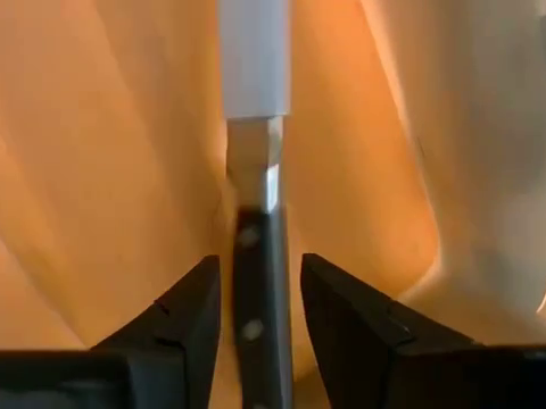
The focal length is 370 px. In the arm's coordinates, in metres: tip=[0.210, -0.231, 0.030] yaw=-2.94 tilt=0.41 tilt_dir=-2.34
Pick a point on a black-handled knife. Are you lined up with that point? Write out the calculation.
Black-handled knife: pixel (256, 273)
Going straight down, the gripper lands at: (255, 260)
Gap right in the image ≈ 0.001 m
Gap up in the image ≈ -0.004 m
Image right, in the arm's axes = (cos(yaw), sin(yaw)) = (cos(-2.94), sin(-2.94)) = (-0.980, -0.200)
Image up, in the arm's axes = (-sin(yaw), cos(yaw)) = (0.200, -0.980)
Move = gap right * image right + gap up * image up = 0.001 * (-0.980, -0.200) + (-0.004) * (0.200, -0.980) = (-0.002, 0.004) m
New position = tip + move = (0.210, -0.231) + (-0.002, 0.004) = (0.208, -0.227) m
Length of the move = sqrt((-0.002)^2 + 0.004^2) = 0.004 m
Lined up (within 0.02 m)? 0.004 < 0.02, so yes
